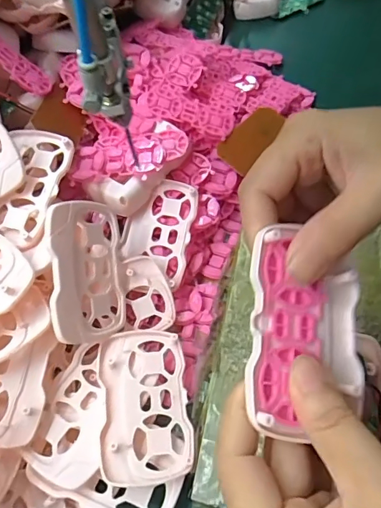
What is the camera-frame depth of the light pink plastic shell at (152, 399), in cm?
27.7
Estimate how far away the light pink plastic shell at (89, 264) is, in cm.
29.2
